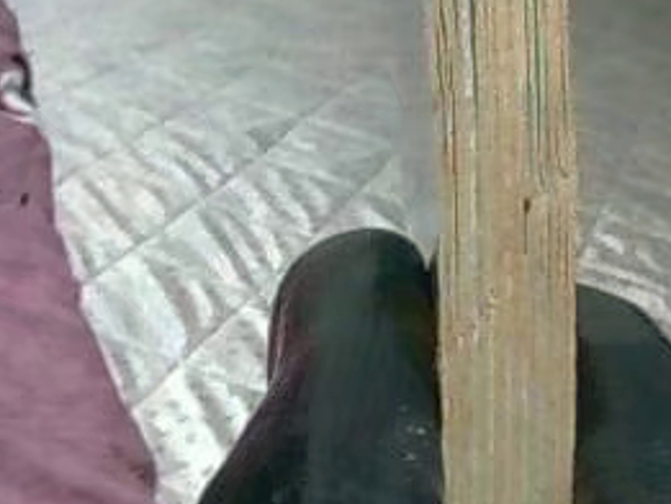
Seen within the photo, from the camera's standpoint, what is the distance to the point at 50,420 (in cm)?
55.7

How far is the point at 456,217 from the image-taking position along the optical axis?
0.223ft

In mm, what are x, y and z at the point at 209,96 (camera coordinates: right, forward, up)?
(-116, 992, 147)

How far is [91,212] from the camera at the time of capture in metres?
0.780

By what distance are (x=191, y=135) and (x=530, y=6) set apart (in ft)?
2.829

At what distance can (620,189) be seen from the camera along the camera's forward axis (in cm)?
98.7

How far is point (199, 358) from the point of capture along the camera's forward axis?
66.2 cm

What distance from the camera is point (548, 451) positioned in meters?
0.066

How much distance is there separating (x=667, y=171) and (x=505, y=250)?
103.6 centimetres

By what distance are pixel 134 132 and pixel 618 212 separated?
0.437 m

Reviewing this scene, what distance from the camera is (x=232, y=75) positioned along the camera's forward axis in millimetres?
1039

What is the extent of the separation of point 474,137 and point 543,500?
24 millimetres

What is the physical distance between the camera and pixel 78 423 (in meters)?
0.559

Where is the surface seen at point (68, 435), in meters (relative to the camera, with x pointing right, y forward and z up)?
(-0.136, 0.547, -0.095)

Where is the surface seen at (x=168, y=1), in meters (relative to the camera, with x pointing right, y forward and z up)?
(-0.186, 1.187, 0.284)

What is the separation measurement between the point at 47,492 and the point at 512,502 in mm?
482

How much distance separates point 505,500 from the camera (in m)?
0.065
